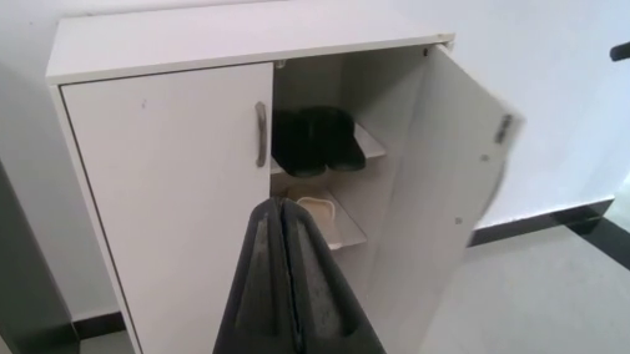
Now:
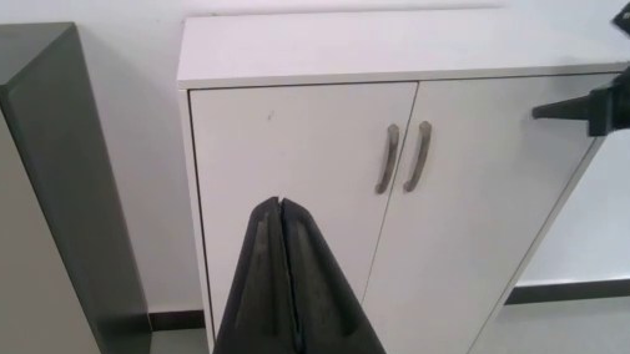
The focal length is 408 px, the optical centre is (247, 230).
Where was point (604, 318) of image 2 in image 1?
[486, 260]
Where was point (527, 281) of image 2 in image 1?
hidden
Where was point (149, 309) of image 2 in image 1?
[72, 318]
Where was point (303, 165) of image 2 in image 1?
[184, 147]
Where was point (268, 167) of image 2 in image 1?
[151, 153]
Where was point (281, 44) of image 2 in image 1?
[150, 38]
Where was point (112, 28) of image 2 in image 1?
out of view
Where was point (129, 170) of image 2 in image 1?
[26, 177]
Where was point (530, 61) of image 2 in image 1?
[366, 38]
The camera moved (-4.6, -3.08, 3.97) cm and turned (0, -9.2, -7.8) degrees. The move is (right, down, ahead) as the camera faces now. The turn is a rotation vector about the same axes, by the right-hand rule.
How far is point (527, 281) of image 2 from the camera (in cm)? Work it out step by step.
Match in image 1: hidden, so can't triangulate
Depth ≈ 105.6 cm
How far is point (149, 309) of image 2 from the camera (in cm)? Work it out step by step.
Match in image 1: (72, 318)
Lens distortion: small
Without the rotation = (72, 318) rotated by (0, 9.2, 7.8) degrees = (135, 294)
Parallax in y = 294 - 309 = -15 px
Pixels from centre = 294 - 230 = 64 px
Depth = (focal length · move down - pixels from centre · move ahead) / parallax = (408 · (-3.08) - 64 · 3.97) / (-15) = (-1256.64 - 254.08) / (-15) = -1510.72 / (-15) = 100.7 cm
